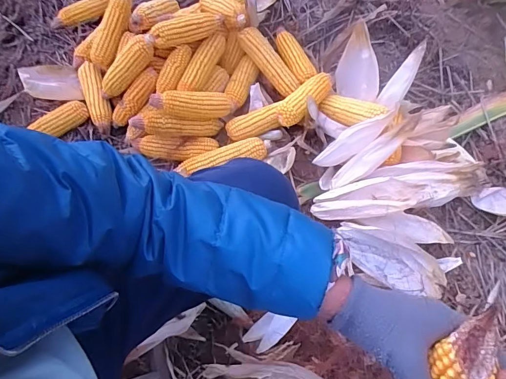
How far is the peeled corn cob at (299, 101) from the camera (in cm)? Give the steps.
Endpoints: (278, 121), (331, 76)
Physical size ≈ 15.5 cm
Size in the image = √((331 - 278)² + (121 - 76)²) = 70 px
Focal length ≈ 370 px
Depth = focal length × physical size / size in the image = 370 × 15.5 / 70 = 81.9 cm
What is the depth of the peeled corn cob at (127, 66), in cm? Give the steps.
Endpoints: (152, 36), (102, 95)
Physical size ≈ 17.9 cm
Size in the image = √((152 - 102)² + (95 - 36)²) = 77 px
Depth = focal length × physical size / size in the image = 370 × 17.9 / 77 = 86.0 cm
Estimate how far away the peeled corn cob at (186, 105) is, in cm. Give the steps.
Endpoints: (148, 102), (234, 106)
Physical size ≈ 18.9 cm
Size in the image = √((234 - 148)² + (106 - 102)²) = 86 px
Depth = focal length × physical size / size in the image = 370 × 18.9 / 86 = 81.3 cm
